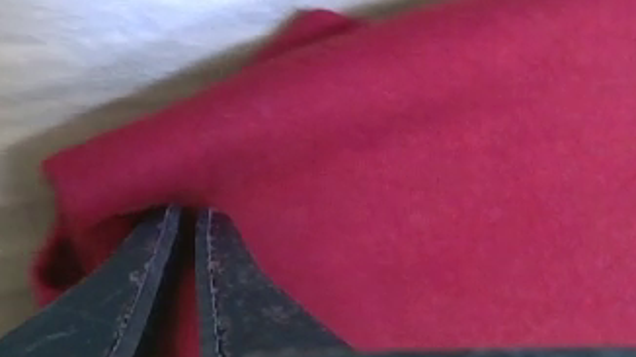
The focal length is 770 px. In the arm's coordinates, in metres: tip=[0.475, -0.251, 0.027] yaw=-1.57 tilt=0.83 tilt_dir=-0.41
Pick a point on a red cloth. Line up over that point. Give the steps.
Red cloth: pixel (576, 153)
Going straight down, the gripper lands at: (186, 222)
Error right in the picture: about 0.097 m
Error up in the picture: about 0.008 m
Picture right, in the arm's axes = (cos(yaw), sin(yaw)) = (cos(-1.57), sin(-1.57)) = (0.001, -1.000)
Picture up, in the arm's axes = (-sin(yaw), cos(yaw)) = (1.000, 0.001)
Move = error right * picture right + error up * picture up = 0.097 * (0.001, -1.000) + 0.008 * (1.000, 0.001) = (0.008, -0.097) m
New position = tip + move = (0.475, -0.251) + (0.008, -0.097) = (0.483, -0.348) m
Length of the move = sqrt(0.008^2 + (-0.097)^2) = 0.097 m
Lined up to begin with (within 0.02 m)? 0.097 >= 0.02, so no
